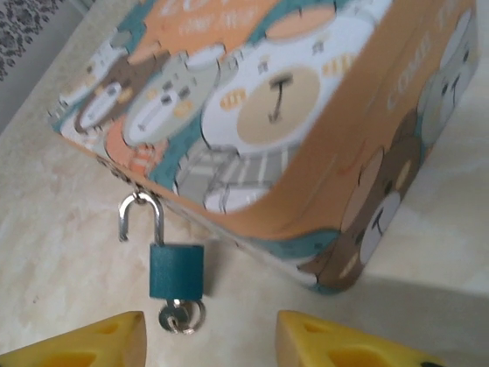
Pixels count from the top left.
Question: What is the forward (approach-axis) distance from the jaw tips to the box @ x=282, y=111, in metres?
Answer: about 0.018 m

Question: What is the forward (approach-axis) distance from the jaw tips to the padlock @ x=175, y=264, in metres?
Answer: about 0.052 m

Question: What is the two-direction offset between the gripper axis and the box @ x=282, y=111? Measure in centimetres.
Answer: 1.8 cm to the right, 5.4 cm up

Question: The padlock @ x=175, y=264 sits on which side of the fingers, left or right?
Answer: left

